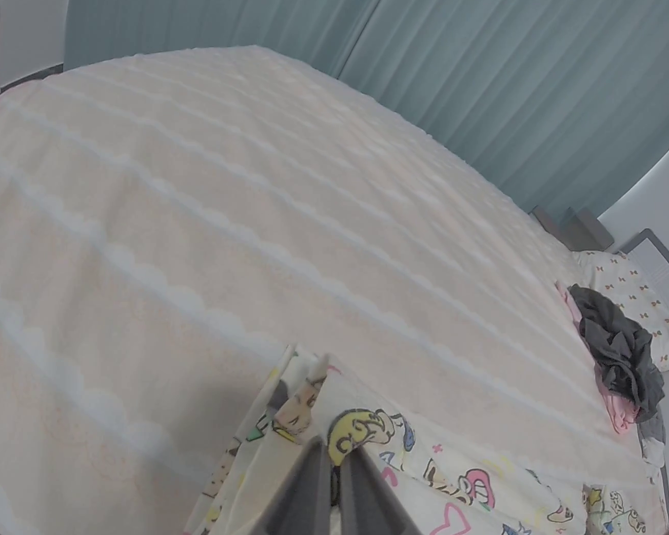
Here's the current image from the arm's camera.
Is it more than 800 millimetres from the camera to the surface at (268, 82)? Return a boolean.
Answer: False
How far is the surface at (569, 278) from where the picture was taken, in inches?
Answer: 28.9 inches.
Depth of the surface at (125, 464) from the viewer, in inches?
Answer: 3.2 inches.
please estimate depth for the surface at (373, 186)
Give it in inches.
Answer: 14.9 inches.
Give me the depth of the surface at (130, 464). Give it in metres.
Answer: 0.083 metres.
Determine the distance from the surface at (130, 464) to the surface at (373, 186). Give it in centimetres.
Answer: 38.8 centimetres.
